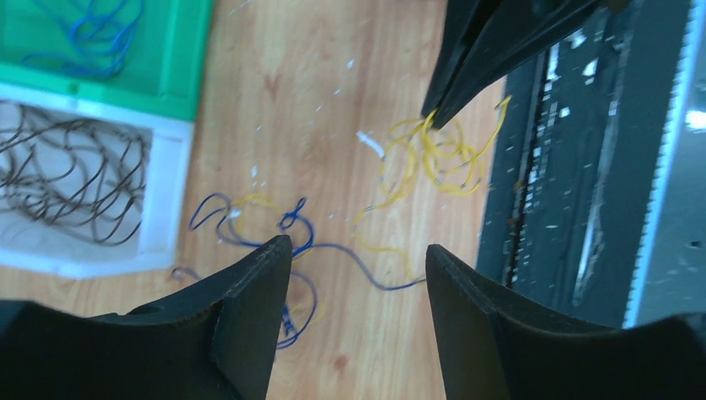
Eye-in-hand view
Less than 20 cm between the lens and point <354, 163>? Yes or no?
No.
How far off is point <4, 224> from whoever took this picture, in centimetres?
Approx. 26 cm.
What's the spatial distance between point <358, 311> and point <4, 224>, in centimetres?
Approx. 29 cm.
